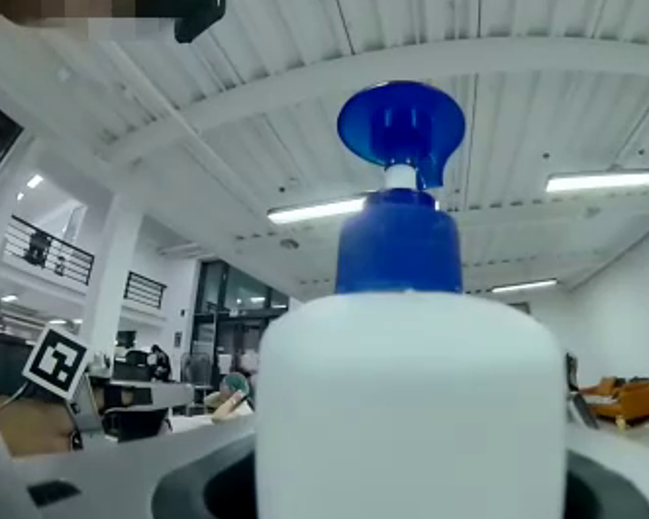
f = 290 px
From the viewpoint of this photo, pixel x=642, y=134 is 1.43 metres away.
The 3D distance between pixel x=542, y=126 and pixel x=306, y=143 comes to 1.82 metres.
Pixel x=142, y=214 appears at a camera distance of 2.54 metres.
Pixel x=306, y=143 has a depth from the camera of 2.25 metres.
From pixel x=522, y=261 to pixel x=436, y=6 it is 4.38 metres.
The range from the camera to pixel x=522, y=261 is 4.25 metres.
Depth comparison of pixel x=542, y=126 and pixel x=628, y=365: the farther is pixel x=628, y=365.
